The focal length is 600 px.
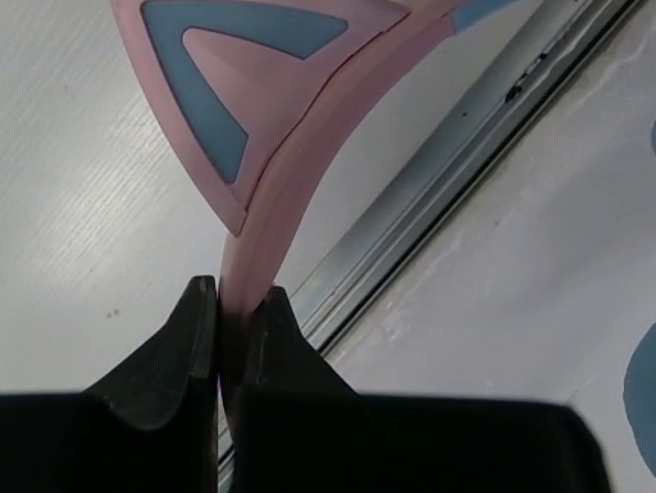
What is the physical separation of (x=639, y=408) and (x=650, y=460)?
0.049 feet

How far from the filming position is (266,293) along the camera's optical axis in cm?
12.6

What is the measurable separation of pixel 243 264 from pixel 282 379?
3.9cm

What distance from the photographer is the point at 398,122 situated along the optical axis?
14.17 inches

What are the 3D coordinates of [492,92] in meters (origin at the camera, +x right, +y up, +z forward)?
(0.096, 0.091, 0.363)

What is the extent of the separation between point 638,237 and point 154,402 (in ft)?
1.26

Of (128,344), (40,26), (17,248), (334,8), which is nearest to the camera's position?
(334,8)

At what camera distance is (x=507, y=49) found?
1.168ft

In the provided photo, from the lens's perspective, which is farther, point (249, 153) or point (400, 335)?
point (400, 335)

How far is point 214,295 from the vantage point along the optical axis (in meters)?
0.13

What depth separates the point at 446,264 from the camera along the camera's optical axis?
38.5 cm

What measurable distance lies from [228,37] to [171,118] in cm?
1.8

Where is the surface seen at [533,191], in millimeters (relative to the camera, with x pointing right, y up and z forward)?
(124, 34, 376)

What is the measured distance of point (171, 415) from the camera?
66 millimetres

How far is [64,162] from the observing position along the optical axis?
346mm

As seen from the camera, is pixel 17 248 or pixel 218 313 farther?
pixel 17 248

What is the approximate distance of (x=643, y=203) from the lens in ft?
1.26

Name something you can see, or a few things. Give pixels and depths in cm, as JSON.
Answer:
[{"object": "thin pink headband", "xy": [282, 191], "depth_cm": 11.5}]
